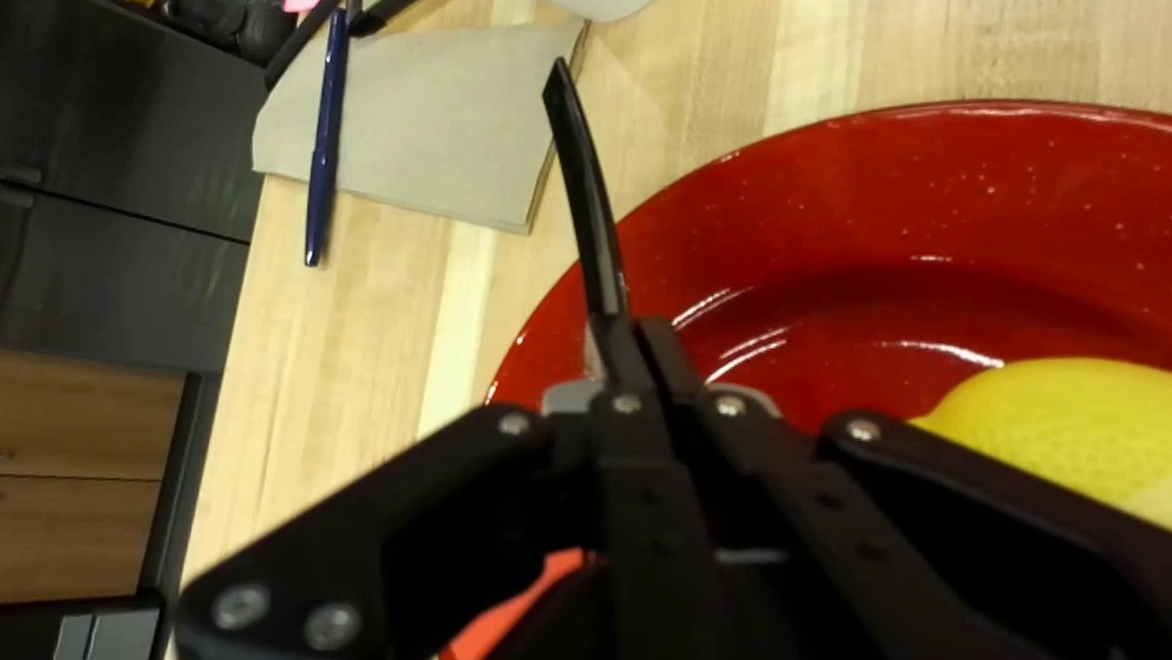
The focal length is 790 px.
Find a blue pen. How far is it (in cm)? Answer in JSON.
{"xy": [338, 39], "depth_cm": 41.4}
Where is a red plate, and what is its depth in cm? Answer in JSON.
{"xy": [909, 246], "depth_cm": 18.7}
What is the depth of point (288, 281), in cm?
41.4
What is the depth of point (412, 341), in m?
0.330
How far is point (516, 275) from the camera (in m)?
0.296
